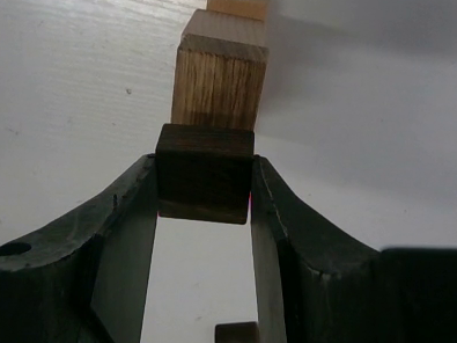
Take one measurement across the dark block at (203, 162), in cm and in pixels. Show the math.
Actual span ≈ 3.1 cm
Opposite edges: (198, 219), (207, 126)
Span in pixels = √((207 − 198)² + (219 − 126)²) = 93 px
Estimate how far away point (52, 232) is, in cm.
8.6
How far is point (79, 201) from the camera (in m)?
0.271
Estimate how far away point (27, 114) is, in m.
0.243
